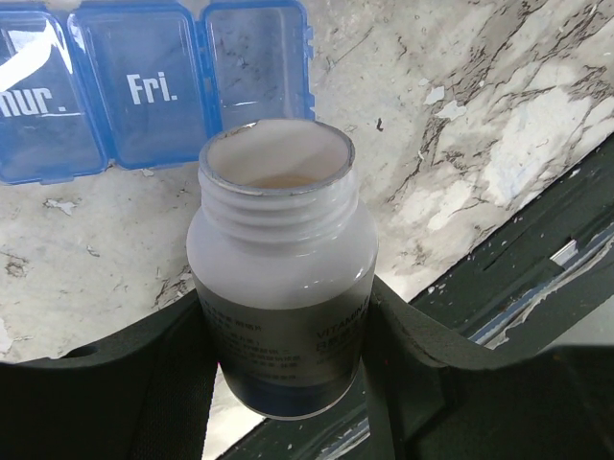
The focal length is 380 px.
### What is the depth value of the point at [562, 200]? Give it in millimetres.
Around 196 millimetres.

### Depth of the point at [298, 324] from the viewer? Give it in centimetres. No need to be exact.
Its depth is about 9 centimetres.

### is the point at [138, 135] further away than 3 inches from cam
yes

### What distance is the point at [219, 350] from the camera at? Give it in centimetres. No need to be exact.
11 centimetres or so.

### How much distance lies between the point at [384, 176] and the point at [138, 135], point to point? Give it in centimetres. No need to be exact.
Best guess: 9 centimetres.

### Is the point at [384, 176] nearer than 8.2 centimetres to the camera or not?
no

